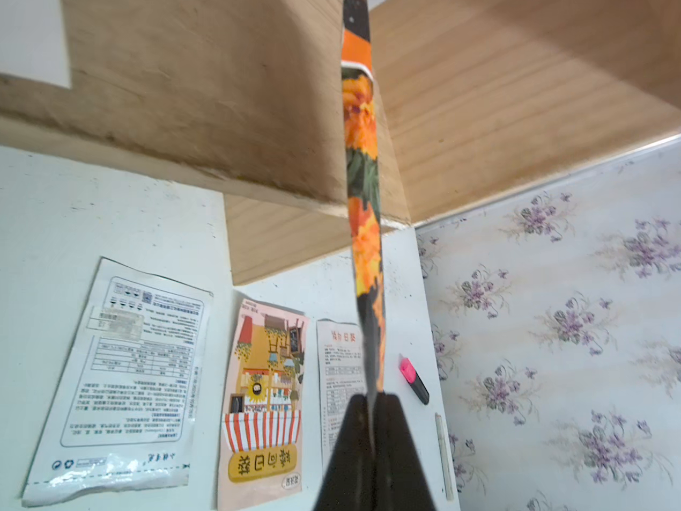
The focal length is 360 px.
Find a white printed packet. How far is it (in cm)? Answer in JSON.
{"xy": [116, 442], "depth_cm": 25.8}
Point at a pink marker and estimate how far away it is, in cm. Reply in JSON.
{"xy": [409, 373], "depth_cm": 65.4}
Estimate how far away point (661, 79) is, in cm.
23.1
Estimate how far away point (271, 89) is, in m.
0.18
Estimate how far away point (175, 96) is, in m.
0.12
